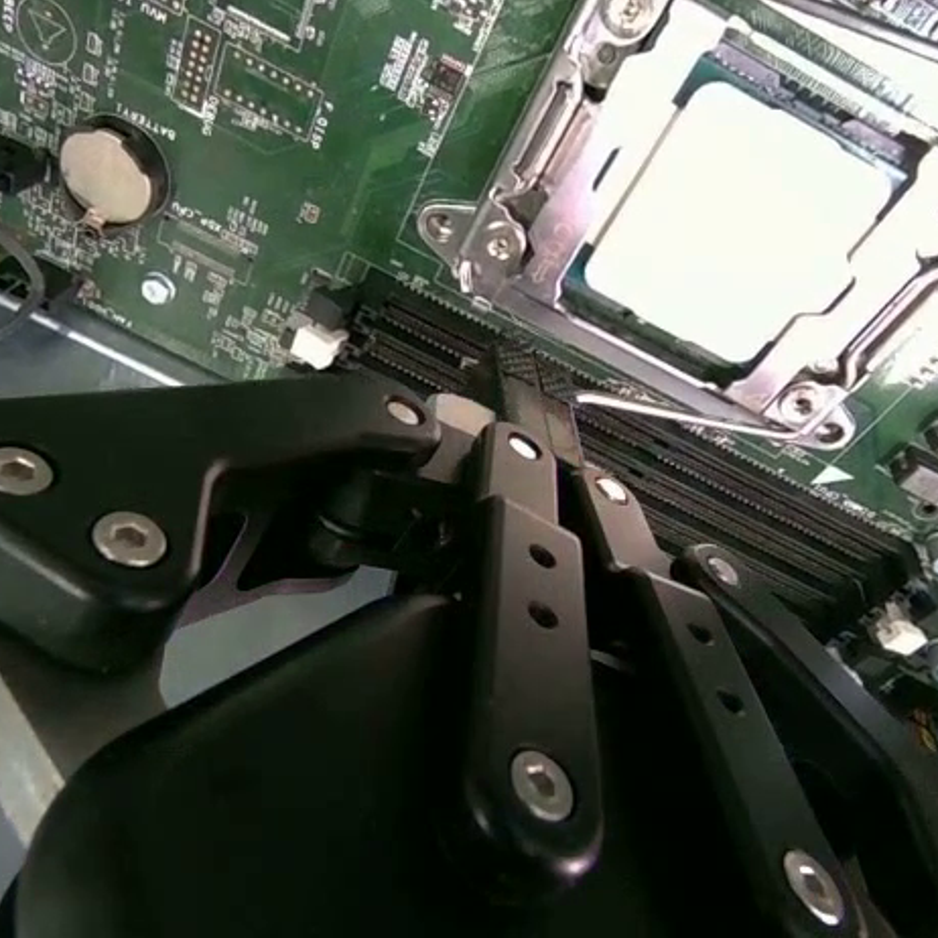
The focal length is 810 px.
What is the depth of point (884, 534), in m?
0.185
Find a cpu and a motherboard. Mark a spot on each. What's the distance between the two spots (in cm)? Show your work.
Cpu: at (746, 218), depth ≈ 14.2 cm
Motherboard: at (212, 147), depth ≈ 16.2 cm
Difference in the image plane ≈ 10.2 cm
Depth difference = 16.2 − 14.2 = 2.0 cm
Distance = √(difference in the image plane² + depth difference²) = √(10.2² + 2.0²) = 10.4 cm
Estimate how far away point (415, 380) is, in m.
0.184
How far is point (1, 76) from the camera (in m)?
0.162
